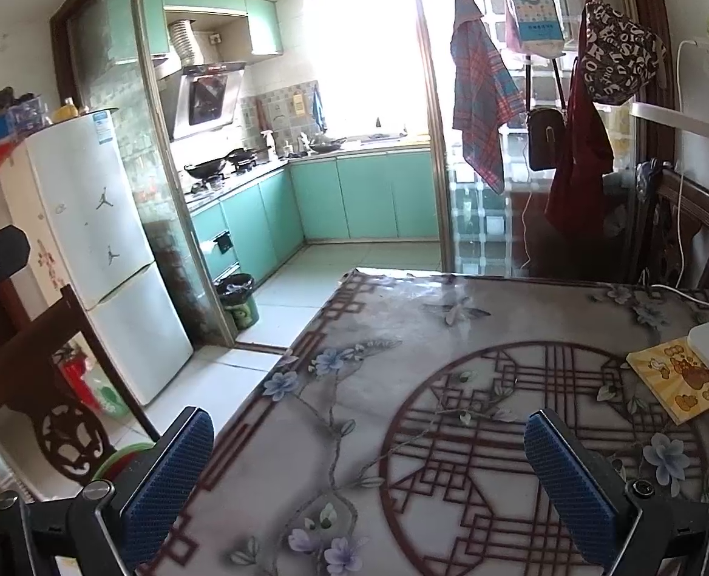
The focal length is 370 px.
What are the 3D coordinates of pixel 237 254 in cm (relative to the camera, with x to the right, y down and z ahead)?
(-79.9, -23.4, 245.5)

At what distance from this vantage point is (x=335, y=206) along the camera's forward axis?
2.99 metres

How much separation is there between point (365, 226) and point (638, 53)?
2497 mm

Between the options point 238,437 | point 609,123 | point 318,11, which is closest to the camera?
point 238,437

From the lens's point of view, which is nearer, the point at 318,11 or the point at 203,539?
the point at 203,539

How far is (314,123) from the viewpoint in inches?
125.34

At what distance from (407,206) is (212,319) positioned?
5.360 feet

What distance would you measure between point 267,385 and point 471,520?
37.8 centimetres

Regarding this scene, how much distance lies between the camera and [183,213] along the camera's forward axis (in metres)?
1.71

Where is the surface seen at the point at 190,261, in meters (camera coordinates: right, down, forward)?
(-0.882, -0.147, 1.870)

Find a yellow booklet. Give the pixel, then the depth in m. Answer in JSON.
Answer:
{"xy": [677, 378], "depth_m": 0.388}

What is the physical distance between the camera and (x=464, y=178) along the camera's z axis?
46.08 inches

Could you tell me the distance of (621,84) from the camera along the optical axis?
633 mm

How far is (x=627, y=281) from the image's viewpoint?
1011 mm

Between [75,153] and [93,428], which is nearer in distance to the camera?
[93,428]

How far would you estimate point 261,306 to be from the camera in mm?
2423

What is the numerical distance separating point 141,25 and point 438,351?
1878mm

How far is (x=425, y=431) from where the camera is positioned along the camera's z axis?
0.45 meters
